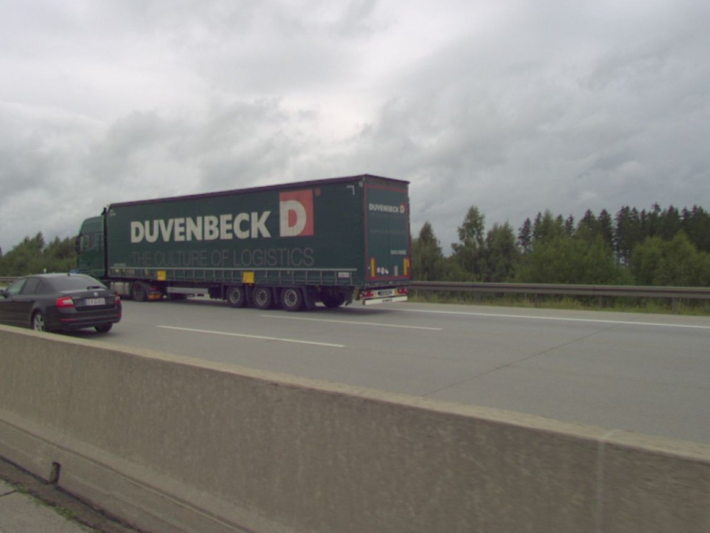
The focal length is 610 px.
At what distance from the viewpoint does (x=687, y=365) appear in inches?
392

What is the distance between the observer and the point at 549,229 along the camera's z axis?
57.2 meters

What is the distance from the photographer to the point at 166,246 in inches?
908

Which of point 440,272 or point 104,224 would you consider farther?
point 104,224

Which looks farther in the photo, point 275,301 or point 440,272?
point 275,301

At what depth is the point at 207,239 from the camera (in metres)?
21.5

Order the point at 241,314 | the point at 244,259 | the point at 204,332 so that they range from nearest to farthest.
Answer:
the point at 204,332
the point at 241,314
the point at 244,259

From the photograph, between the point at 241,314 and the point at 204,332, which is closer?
the point at 204,332

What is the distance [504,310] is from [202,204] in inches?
433

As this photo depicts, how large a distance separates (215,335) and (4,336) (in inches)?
204

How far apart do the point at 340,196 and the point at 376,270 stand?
2.46 metres

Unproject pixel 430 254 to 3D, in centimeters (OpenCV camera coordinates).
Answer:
(206, -33, 1711)

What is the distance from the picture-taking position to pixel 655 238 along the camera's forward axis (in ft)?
186

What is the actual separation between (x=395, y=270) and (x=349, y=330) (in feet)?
9.75

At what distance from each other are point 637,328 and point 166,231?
1623cm

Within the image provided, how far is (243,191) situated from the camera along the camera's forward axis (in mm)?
20390

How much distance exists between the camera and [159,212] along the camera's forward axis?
76.1 ft

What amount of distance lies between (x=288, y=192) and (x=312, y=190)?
100 centimetres

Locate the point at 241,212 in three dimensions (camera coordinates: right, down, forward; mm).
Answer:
(-3937, -1824, 20647)

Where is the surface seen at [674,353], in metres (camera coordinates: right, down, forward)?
(5.49, 1.45, 11.15)

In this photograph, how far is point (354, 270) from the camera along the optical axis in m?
17.9

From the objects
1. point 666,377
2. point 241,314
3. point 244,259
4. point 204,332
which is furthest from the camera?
point 244,259

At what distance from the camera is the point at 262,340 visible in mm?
13017
